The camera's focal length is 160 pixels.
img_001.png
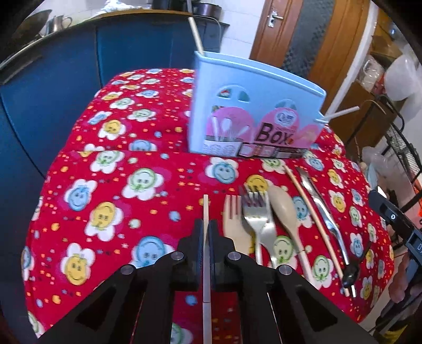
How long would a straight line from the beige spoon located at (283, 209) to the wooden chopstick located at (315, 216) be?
Around 4.8 centimeters.

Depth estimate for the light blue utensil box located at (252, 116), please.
Around 15.5 centimeters.

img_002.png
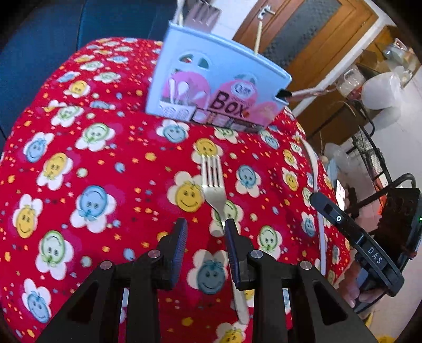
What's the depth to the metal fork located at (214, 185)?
Around 16.4 centimeters.

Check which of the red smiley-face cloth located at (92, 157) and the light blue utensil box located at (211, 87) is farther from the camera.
The light blue utensil box.

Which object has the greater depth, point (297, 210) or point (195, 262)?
Point (297, 210).

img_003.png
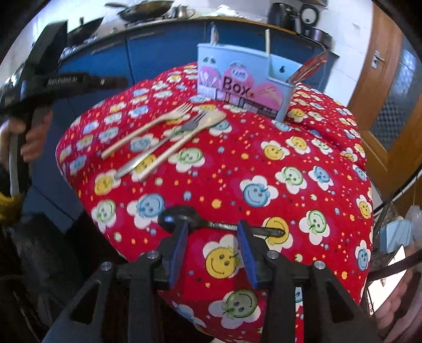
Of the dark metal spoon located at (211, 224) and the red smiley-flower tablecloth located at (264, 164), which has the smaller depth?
The dark metal spoon.

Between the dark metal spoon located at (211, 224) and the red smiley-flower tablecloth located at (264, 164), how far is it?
Around 9.8 centimeters.

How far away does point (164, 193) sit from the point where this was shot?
Around 16.3 centimeters.

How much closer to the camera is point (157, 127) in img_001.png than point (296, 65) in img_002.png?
79.7 centimeters.

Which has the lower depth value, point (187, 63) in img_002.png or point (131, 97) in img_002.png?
Point (187, 63) in img_002.png.

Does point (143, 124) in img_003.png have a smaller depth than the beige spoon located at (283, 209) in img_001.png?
No.

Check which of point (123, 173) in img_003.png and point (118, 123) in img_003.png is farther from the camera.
Point (118, 123) in img_003.png.

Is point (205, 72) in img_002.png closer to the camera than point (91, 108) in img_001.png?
Yes.

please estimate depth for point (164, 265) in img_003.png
Around 7.3 centimeters.

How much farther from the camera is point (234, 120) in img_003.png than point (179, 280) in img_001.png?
16.9 centimeters.

